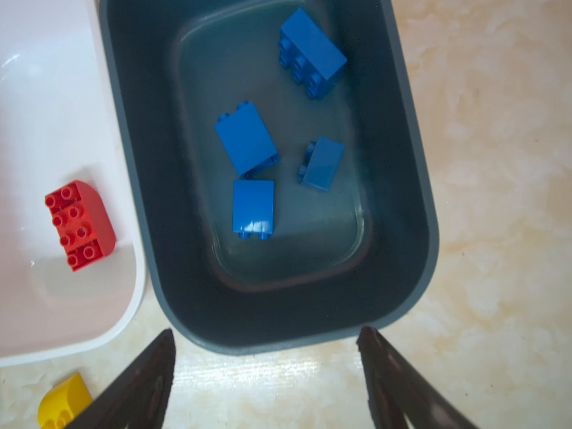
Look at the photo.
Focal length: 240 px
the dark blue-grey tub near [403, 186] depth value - 150mm.
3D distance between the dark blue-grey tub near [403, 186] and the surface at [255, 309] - 126mm.
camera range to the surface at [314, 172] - 165mm.
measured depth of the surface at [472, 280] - 203mm.
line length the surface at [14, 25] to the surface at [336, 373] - 373mm.
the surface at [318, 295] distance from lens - 180mm.
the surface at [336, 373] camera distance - 207mm.
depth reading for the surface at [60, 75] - 193mm.
